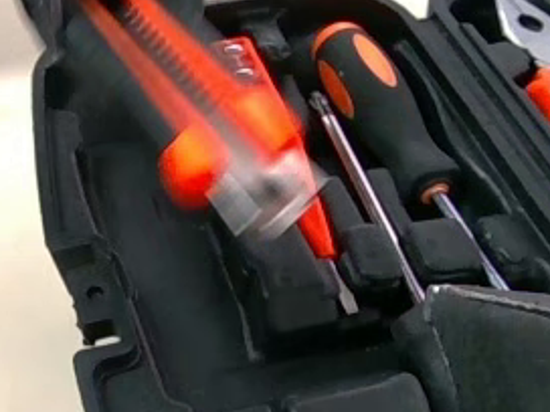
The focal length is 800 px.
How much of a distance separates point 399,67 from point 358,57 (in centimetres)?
1.9

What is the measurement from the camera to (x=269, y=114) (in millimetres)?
185

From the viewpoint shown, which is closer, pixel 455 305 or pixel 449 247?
pixel 455 305

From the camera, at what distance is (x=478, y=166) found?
26.8cm

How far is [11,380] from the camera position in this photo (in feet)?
0.79

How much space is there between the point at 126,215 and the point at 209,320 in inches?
2.00

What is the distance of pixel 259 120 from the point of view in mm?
185

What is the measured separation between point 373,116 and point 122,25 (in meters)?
0.10

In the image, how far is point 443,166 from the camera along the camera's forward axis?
0.26 m

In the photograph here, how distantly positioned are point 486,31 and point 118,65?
17.5 cm

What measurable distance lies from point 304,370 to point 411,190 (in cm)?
6.9

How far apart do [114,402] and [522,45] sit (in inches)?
7.77

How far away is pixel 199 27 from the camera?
209 mm

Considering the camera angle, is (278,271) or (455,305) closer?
(455,305)

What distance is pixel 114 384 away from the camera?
0.20m

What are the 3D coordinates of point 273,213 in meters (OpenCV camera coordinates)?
(-0.001, 0.002, 0.186)

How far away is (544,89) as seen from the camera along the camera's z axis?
0.935 feet

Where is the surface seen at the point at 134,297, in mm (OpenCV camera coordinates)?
(-43, 28, 241)

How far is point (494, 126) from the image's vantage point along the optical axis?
0.27m

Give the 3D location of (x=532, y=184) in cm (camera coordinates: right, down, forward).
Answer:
(7.5, -0.6, 25.5)
